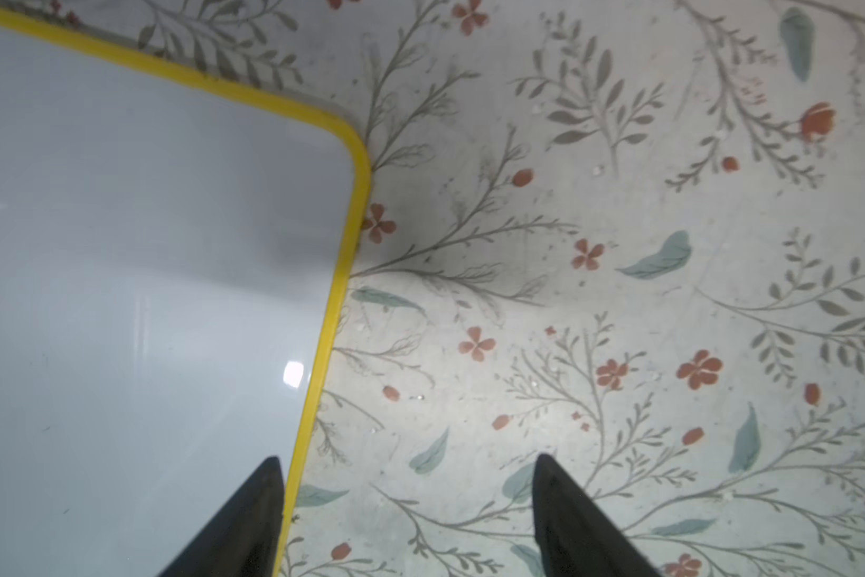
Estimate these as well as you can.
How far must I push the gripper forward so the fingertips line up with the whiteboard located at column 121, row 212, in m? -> 0.08 m
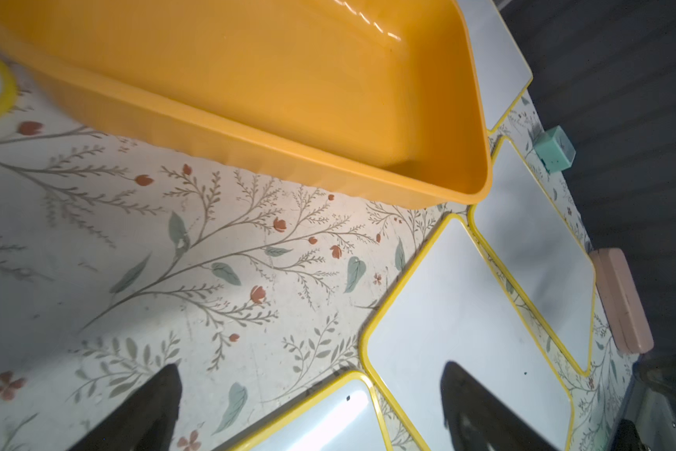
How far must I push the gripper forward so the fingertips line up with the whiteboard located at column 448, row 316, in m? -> 0.15 m
